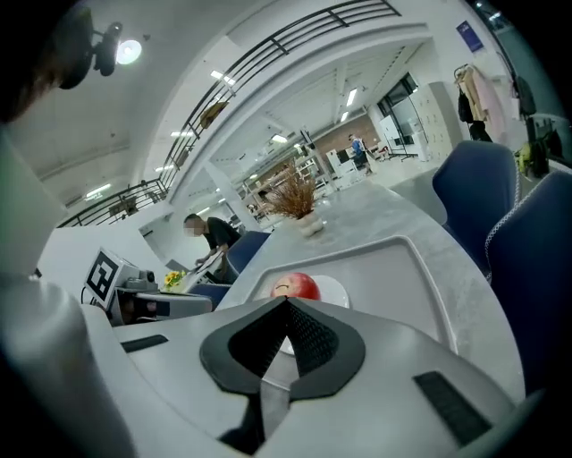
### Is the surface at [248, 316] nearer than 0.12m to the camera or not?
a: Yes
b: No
a: Yes

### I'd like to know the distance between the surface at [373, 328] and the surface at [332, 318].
0.023m.

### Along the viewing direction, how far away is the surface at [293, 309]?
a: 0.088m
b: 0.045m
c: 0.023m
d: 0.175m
a: 0.088m

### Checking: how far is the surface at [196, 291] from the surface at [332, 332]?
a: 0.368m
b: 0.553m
b: 0.553m

